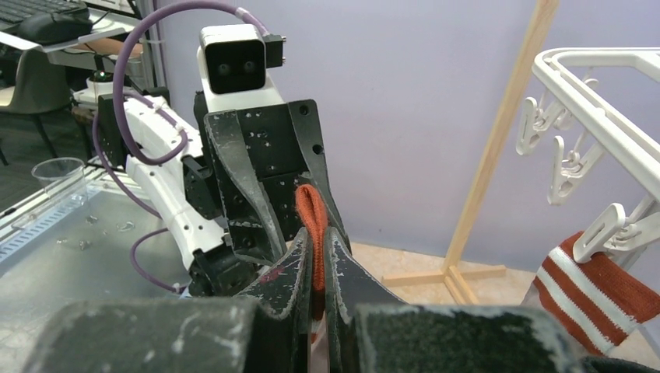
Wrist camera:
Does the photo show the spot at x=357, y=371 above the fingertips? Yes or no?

no

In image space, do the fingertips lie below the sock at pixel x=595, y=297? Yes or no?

no

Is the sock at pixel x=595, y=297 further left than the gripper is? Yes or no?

no

